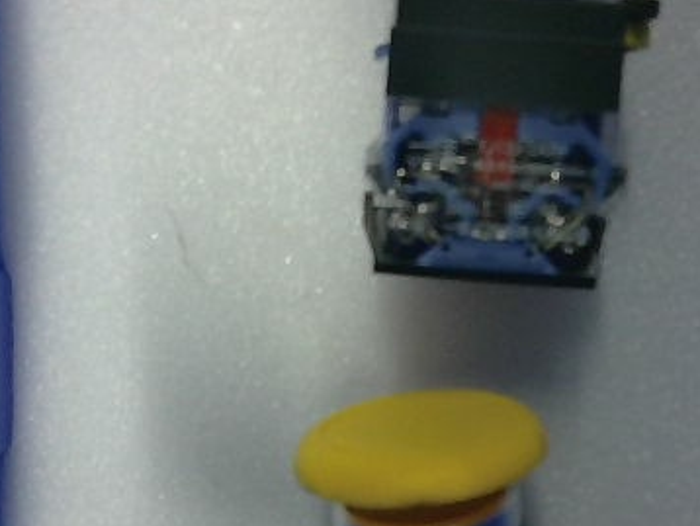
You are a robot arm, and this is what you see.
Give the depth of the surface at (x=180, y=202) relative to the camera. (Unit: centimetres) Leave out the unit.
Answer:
16.3
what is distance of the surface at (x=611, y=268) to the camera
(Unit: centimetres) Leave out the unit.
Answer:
15.8
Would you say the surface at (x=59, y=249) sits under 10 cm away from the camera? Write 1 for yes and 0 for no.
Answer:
0
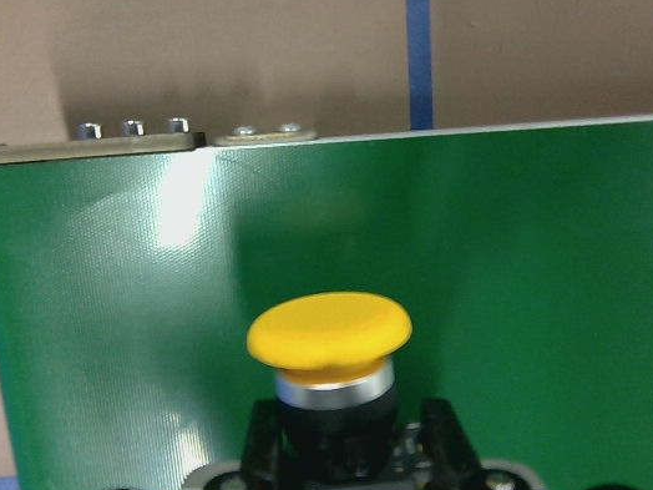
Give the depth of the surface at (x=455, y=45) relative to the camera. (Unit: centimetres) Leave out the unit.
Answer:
24.2
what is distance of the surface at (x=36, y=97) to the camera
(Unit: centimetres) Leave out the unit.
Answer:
24.2
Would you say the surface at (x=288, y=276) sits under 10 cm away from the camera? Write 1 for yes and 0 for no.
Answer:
0
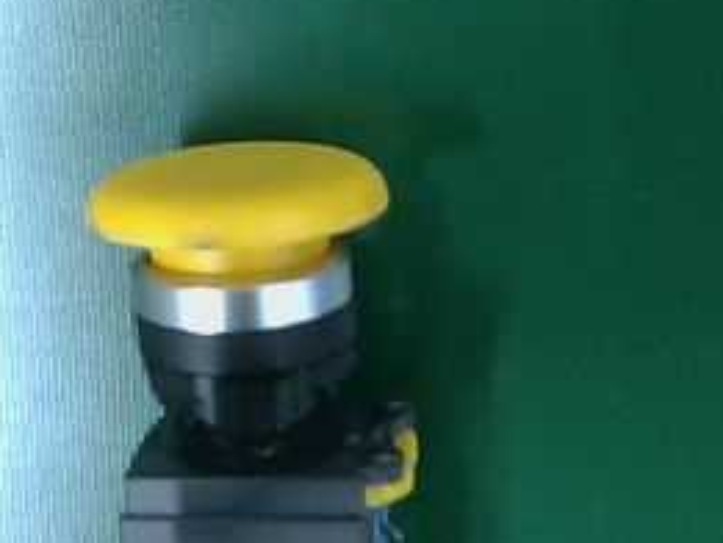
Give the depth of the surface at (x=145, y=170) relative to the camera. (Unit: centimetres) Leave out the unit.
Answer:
16.9
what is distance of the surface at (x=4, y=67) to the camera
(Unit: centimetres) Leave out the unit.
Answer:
18.4
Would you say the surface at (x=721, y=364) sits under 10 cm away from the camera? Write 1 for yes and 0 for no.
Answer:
0
